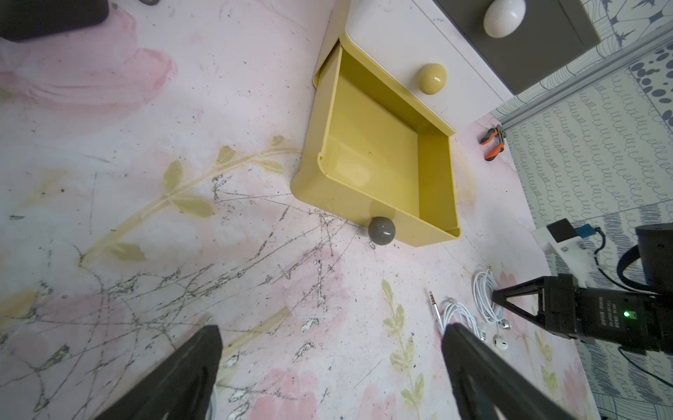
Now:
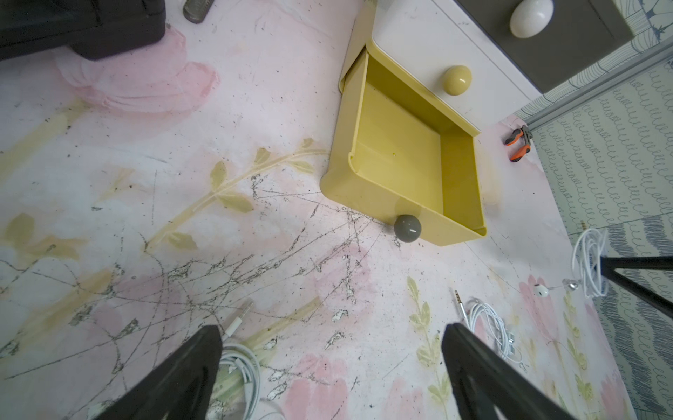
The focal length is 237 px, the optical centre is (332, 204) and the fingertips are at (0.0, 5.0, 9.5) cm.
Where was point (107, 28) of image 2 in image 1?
[33, 3]
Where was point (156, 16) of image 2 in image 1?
out of view
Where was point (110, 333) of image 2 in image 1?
[31, 363]
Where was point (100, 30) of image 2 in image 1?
[24, 5]
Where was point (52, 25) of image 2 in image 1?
out of view
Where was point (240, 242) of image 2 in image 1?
[198, 250]
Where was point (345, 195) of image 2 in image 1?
[316, 197]
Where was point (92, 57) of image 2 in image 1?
[14, 37]
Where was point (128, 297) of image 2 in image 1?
[57, 320]
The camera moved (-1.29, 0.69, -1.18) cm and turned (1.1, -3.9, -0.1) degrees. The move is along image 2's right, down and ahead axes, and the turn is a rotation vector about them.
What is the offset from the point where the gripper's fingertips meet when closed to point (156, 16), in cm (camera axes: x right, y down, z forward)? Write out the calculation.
Same point in image 1: out of view, so can't triangulate
Depth ≈ 19.1 cm
Right of the camera ≈ -14.2 cm
Down from the camera ≈ -14.3 cm
From the fingertips = (right, down, depth) − fingertips = (-14.2, -14.3, 19.1) − (0.0, 5.0, 9.5) = (-14.2, -19.3, 9.6) cm
Would closing now pinch that exact spot? no
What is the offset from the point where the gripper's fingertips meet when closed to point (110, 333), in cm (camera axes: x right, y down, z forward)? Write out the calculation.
Same point in image 1: (31, 363)
Lens distortion: small
With the camera's turn undone = (31, 363) rotated by (-1.1, 3.9, 0.1) degrees = (66, 356)
Parallax in x = 66 − 110 = -44 px
Pixels from centre = 66 − 332 = -266 px
Depth = (focal length × move right − pixels from centre × move ahead) ÷ parallax = (237 × (-1.29) − (-266) × (-1.18)) ÷ (-44) = (-305.73 − 313.88) ÷ (-44) = -619.61 ÷ (-44) = 14.1 cm
Right of the camera ≈ -13.3 cm
Down from the camera ≈ 7.2 cm
From the fingertips = (right, down, depth) − fingertips = (-13.3, 7.2, 14.1) − (0.0, 5.0, 9.5) = (-13.3, 2.2, 4.6) cm
Would closing now pinch that exact spot? no
